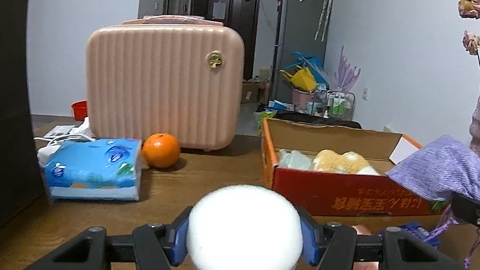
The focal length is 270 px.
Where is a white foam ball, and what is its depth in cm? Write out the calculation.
Position in the image: (244, 234)
Edges: (186, 236), (302, 236)
Apparent size = 302 - 186 = 116 px
Real size ~ 5.0 cm
Depth = focal length * real size / apparent size = 270 * 5.0 / 116 = 11.6 cm
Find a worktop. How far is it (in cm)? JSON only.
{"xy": [211, 168], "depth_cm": 46.8}
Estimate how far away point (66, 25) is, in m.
2.256
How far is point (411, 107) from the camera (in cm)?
125.3
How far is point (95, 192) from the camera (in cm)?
32.3
